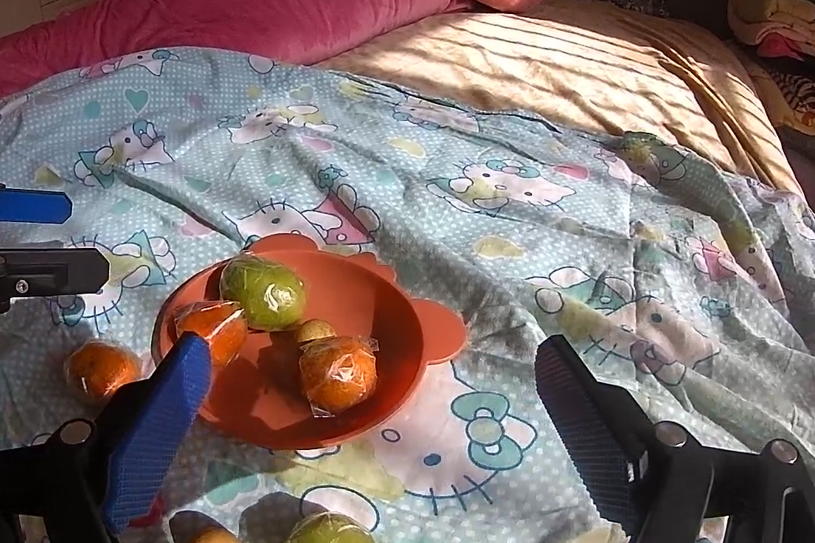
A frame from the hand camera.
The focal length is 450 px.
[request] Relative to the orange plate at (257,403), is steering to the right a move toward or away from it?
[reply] away from
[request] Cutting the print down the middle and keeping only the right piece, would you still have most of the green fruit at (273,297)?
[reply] no
